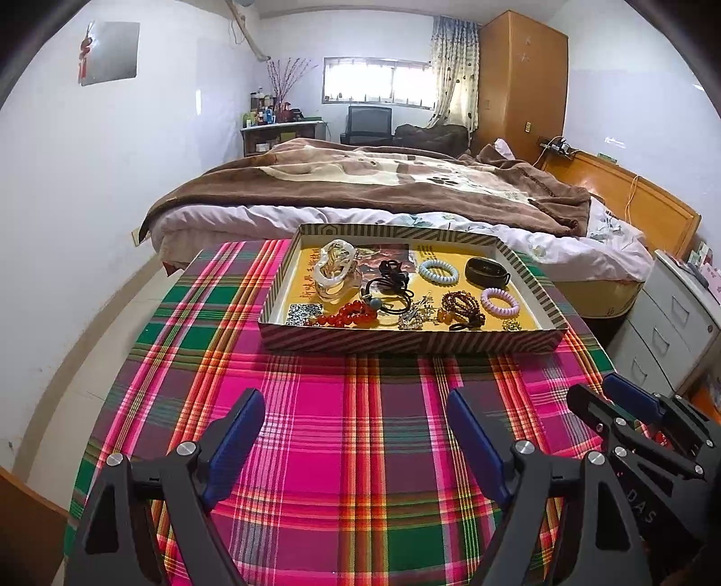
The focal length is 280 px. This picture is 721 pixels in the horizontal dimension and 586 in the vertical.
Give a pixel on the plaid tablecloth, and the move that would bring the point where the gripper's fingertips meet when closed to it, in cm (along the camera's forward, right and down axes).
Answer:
[343, 428], offset (6.9, -1.1, 5.2)

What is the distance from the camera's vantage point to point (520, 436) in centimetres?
18.9

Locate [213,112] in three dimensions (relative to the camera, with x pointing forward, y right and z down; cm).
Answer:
(148.8, -110.9, -156.3)

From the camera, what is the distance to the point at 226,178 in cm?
76.0

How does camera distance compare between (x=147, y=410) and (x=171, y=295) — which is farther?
(x=171, y=295)

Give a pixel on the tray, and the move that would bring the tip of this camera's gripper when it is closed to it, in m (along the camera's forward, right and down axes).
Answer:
[411,339], offset (0.111, 0.048, -0.013)

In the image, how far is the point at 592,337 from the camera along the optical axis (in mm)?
280

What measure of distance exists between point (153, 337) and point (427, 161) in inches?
69.45

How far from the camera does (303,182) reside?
2.784 ft

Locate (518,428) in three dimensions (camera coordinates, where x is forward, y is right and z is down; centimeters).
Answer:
(19.5, 13.8, 9.7)

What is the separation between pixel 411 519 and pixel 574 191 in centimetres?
155.0

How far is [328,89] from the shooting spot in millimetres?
2093

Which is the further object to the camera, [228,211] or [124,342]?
[124,342]

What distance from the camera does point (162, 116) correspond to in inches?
39.51

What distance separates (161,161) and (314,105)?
1733mm

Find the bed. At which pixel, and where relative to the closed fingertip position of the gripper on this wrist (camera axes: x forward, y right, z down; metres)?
(370, 180), offset (0.800, 0.047, -0.526)

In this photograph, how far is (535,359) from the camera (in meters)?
0.26

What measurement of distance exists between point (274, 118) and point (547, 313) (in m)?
2.79

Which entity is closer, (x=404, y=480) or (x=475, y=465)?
(x=475, y=465)

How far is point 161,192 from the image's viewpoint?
122.9 centimetres
